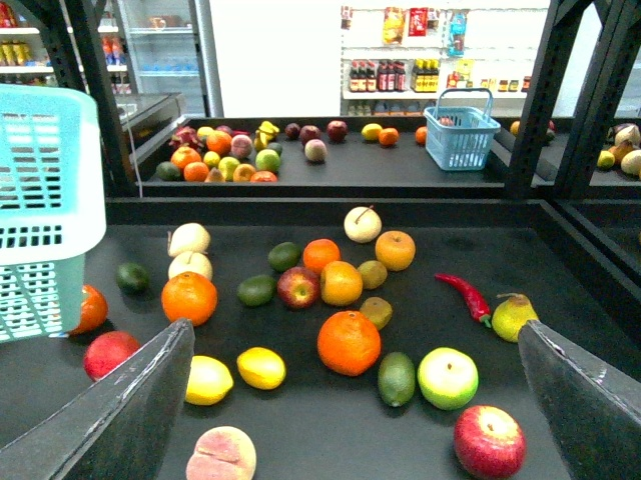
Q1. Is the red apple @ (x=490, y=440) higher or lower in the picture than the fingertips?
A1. Lower.

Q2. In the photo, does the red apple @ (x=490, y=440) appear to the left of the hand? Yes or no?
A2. No.

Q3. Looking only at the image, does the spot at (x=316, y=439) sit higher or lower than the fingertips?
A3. Lower.

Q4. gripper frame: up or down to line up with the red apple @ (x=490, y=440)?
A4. Down.

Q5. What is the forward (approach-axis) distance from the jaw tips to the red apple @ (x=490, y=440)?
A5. 20.3 cm.

